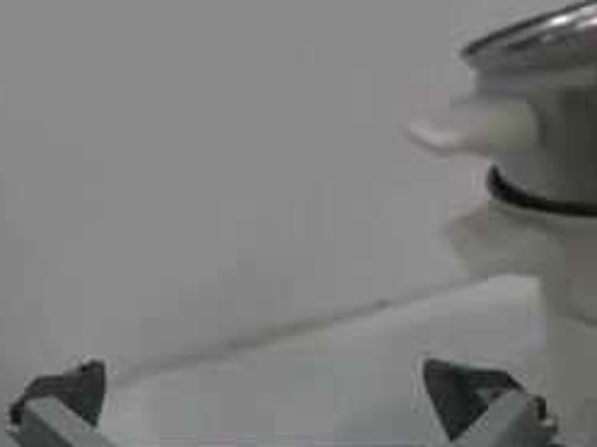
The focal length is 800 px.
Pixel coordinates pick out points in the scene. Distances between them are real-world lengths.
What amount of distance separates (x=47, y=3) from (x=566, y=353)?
0.51m

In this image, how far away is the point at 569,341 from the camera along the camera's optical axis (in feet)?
1.30

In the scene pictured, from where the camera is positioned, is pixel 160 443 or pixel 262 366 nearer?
pixel 160 443

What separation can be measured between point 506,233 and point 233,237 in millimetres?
372

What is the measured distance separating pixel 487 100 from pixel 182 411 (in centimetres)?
37.2

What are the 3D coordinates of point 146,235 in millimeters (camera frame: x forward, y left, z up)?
(720, 141, -11)

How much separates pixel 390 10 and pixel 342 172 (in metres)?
0.14

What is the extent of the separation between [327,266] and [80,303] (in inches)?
9.14

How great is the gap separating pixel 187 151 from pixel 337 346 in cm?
21.4

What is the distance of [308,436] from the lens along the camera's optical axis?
21.32 inches

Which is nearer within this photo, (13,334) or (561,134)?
(561,134)

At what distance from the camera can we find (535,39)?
47.8 cm

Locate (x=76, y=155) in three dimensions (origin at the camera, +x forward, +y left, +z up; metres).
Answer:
(0.702, 0.202, 0.061)

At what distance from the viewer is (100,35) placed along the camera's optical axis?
67.8cm

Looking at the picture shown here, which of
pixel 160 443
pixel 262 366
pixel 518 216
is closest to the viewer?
pixel 518 216

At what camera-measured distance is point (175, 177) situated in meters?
0.71

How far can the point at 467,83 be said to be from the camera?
27.35 inches

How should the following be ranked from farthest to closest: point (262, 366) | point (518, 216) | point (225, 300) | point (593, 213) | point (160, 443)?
point (225, 300)
point (262, 366)
point (160, 443)
point (518, 216)
point (593, 213)

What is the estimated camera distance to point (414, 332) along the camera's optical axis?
26.08 inches

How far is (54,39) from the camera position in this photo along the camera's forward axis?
67.8 cm

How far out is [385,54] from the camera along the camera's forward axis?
0.69 meters

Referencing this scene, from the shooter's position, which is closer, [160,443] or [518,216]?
[518,216]

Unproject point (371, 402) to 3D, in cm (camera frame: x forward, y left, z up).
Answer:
(56.6, -4.9, -12.4)
